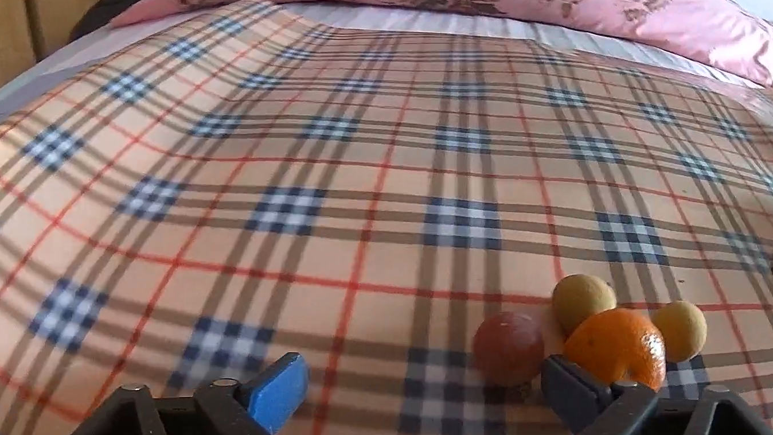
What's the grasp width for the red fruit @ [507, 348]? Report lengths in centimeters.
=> Approximately 2.7 centimeters
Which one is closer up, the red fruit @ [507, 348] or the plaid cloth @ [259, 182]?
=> The red fruit
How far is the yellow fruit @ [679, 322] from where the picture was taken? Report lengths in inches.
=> Approximately 6.3 inches
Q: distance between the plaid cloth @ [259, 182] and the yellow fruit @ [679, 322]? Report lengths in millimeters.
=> Approximately 244 millimeters
